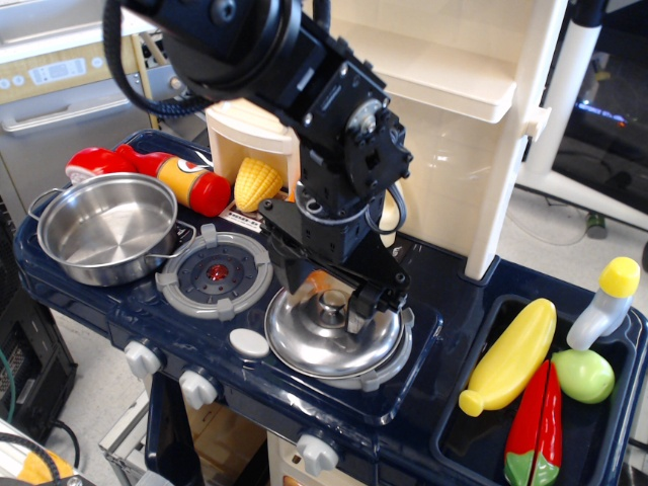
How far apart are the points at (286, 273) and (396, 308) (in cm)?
7.5
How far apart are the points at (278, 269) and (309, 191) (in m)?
0.087
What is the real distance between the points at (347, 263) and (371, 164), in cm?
7.8
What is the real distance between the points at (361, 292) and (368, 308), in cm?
1.0
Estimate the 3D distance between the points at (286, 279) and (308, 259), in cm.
2.6
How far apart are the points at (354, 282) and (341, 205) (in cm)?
7.4
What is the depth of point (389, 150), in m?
0.284
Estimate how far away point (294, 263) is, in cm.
38.9
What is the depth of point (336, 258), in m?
0.342
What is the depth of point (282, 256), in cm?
37.1
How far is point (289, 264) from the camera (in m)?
0.382
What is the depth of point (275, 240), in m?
0.373
